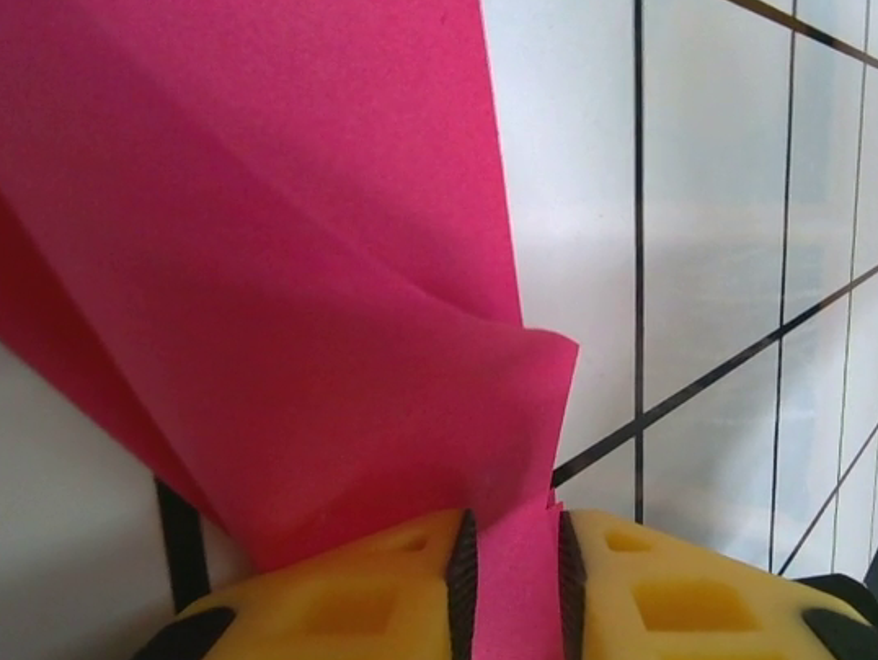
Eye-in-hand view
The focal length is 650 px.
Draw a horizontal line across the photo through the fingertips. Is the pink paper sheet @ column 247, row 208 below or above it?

above

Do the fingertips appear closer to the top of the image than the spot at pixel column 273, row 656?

yes

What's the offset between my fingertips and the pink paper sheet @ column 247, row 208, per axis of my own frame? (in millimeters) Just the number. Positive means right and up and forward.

-28, 52, -6

